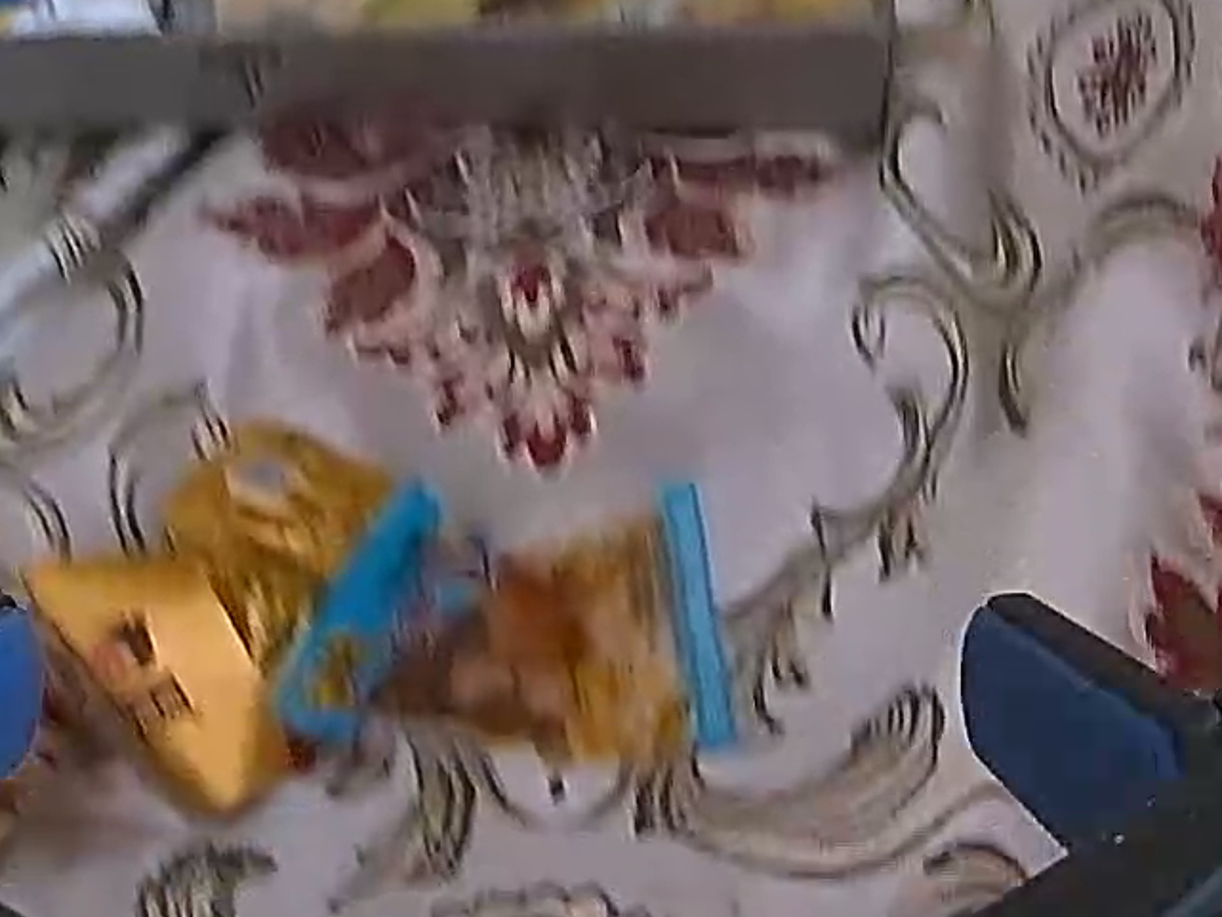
Locate a gold packet and estimate the distance from the camera (inches). (Use "skip" if it's out of view.)
=> (x=199, y=630), 10.8 inches
Give the pixel coordinates of the blue-edged packet. (Use "skip" if it's out of view.)
=> (x=540, y=630)
